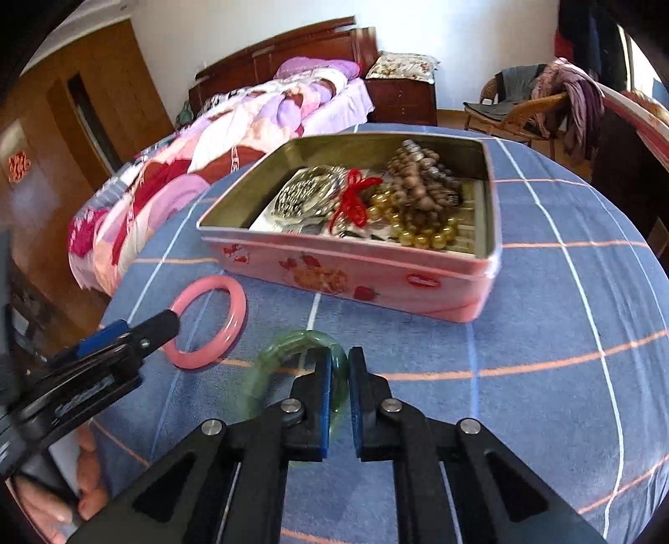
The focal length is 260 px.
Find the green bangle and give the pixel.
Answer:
(293, 347)

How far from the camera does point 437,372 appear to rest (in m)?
0.115

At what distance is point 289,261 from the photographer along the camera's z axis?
0.145 m

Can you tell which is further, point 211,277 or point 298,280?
point 211,277

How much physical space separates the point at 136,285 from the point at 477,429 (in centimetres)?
29.5

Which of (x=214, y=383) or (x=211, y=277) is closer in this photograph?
(x=214, y=383)

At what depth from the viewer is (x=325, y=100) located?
3.423 ft

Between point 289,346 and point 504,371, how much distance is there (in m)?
0.109

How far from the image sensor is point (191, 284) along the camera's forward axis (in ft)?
0.611

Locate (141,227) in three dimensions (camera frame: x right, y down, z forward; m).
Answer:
(-0.476, -0.147, 0.477)

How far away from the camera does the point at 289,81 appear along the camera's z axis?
1.294 meters

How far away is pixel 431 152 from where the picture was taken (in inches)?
6.93

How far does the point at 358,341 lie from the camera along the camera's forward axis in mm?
135

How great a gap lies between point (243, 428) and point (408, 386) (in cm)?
7.8

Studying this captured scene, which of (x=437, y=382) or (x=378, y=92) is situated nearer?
(x=437, y=382)

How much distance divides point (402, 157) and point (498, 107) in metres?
1.210

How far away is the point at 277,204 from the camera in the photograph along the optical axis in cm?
22.0

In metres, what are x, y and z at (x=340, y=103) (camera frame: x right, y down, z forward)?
(0.014, -1.001, 1.129)
